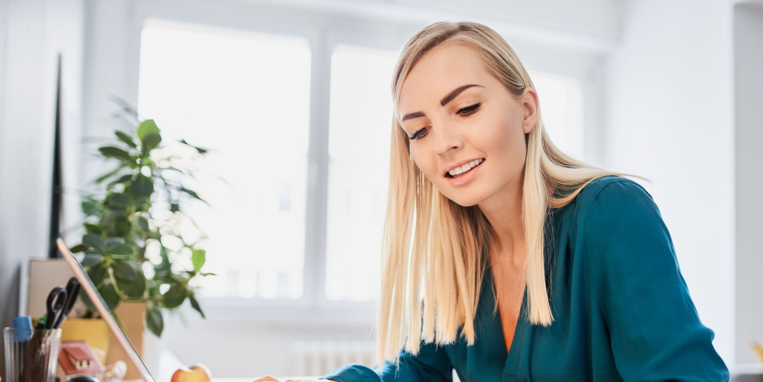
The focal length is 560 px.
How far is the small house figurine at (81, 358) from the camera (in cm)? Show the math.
Edge pixels: (60, 365), (103, 365)
True size across the line of sight: about 8.1 cm
Size in the image = 103 - 60 = 43 px
Distance from the camera = focal length * true size / size in the image = 560 * 8.1 / 43 = 105.5 cm
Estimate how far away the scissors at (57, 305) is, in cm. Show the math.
Edge pixels: (61, 286), (47, 329)
True size across the line of sight: about 6.9 cm
Size in the image = sqrt((61 - 47)^2 + (329 - 286)^2) = 45 px
Distance from the camera = focal length * true size / size in the image = 560 * 6.9 / 45 = 85.9 cm
